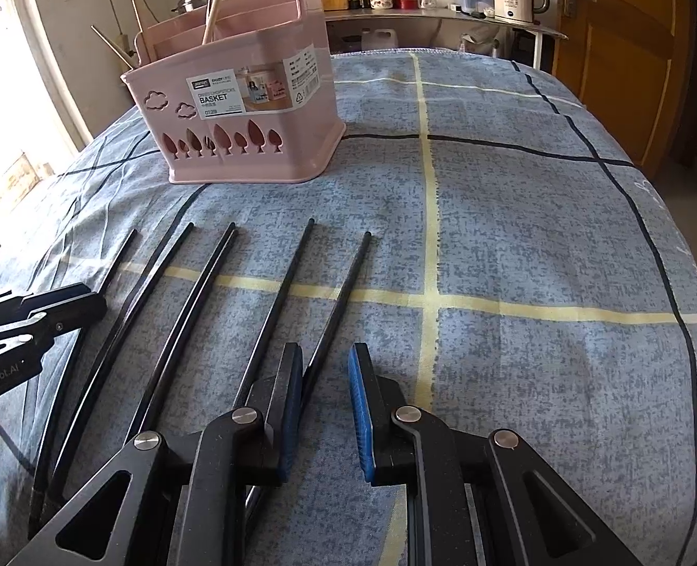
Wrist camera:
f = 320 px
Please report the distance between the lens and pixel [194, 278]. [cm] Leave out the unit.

16.6

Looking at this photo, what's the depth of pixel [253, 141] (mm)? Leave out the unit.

201

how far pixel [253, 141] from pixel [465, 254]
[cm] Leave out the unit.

15.7

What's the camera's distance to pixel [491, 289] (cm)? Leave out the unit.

14.1

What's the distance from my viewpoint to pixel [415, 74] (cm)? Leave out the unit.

34.1

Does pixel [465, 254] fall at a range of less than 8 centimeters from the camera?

No.

